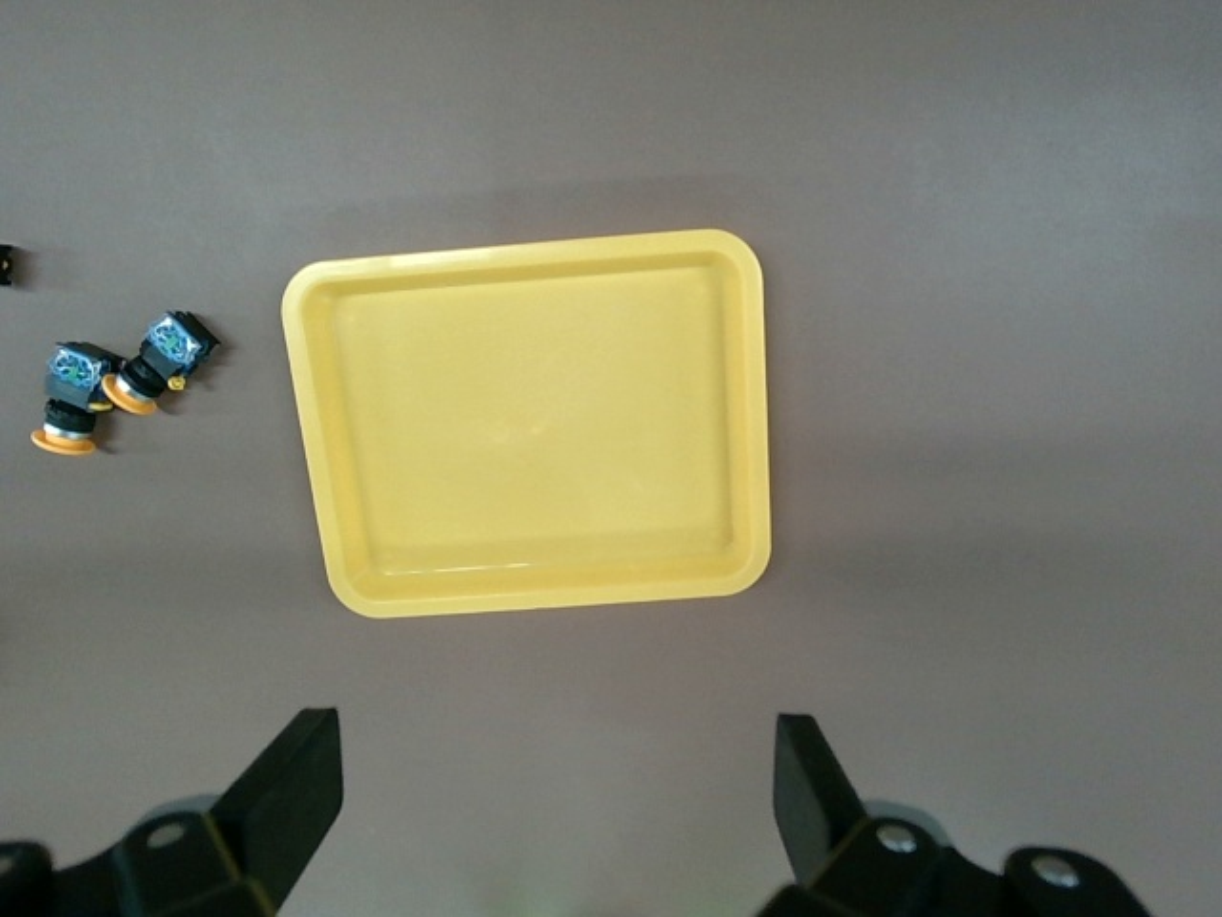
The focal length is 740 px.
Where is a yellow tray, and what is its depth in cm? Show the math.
Position in the image: (535, 423)
Endpoints: (304, 443), (768, 408)
Span in pixels = √((768 − 304)² + (443 − 408)²) = 465 px
Actual span ≈ 33.4 cm
Distance from the camera = focal length × actual span ÷ span in pixels = 740 × 33.4 ÷ 465 = 53.2 cm
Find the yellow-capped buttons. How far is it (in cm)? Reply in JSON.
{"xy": [77, 390], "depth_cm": 52.7}
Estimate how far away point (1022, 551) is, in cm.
57.0
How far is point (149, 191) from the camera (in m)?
0.522
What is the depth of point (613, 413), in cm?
55.2
